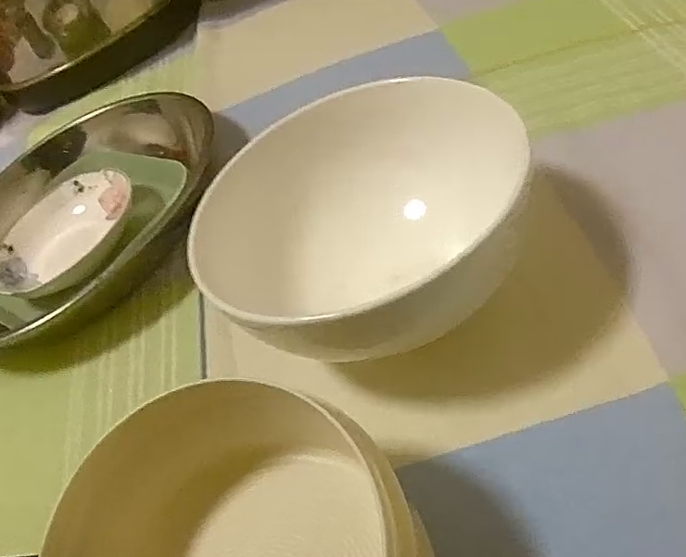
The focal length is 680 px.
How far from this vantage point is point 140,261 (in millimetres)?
347

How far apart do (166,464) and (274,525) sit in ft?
0.12

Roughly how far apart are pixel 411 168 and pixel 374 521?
150mm

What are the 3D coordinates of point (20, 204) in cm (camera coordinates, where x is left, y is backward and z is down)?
(22.7, -45.5, -6.1)

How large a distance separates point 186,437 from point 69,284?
0.21 metres

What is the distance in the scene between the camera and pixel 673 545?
0.589ft

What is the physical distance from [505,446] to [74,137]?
387mm

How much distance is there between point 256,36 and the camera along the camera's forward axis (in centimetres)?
52.6

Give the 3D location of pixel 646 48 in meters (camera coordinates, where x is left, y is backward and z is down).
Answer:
(-0.166, -0.350, -0.136)

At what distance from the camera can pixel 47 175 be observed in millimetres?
465

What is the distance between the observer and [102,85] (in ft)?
1.93

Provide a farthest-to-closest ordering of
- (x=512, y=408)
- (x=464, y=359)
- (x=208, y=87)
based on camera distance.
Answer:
(x=208, y=87)
(x=464, y=359)
(x=512, y=408)

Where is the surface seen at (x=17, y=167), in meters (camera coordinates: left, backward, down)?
(0.236, -0.467, -0.090)

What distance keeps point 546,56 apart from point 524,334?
19.8 centimetres

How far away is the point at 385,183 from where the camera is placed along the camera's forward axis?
0.919 feet

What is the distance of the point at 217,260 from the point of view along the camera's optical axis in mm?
254

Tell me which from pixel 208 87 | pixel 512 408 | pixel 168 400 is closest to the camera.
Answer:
pixel 168 400

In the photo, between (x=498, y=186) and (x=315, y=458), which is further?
(x=498, y=186)

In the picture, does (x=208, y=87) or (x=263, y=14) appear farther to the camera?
(x=263, y=14)

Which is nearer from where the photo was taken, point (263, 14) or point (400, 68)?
point (400, 68)

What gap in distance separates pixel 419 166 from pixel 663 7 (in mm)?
231

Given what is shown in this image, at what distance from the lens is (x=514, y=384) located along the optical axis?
23.8 centimetres

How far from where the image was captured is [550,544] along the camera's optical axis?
195 millimetres
